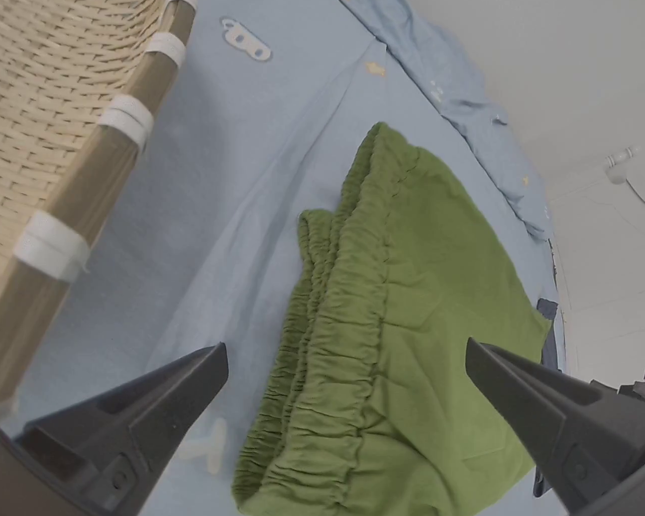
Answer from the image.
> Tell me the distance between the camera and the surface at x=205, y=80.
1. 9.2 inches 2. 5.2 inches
2
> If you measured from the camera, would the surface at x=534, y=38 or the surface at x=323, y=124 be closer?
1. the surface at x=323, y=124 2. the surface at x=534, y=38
1
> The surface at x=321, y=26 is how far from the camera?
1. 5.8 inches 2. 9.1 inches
2
